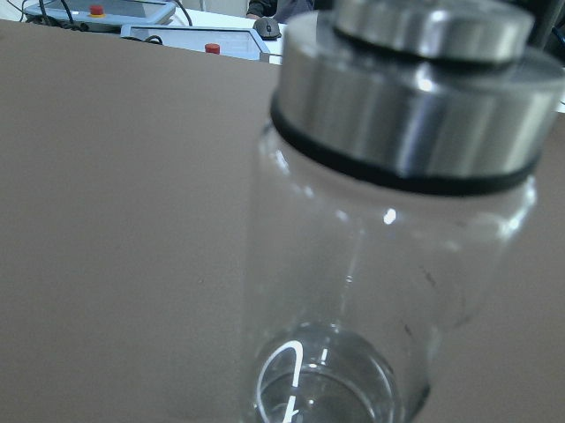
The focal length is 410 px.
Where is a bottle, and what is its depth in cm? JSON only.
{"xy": [412, 115], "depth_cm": 22.2}
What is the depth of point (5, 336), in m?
0.196
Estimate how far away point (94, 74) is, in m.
0.466
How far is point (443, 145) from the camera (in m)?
0.242
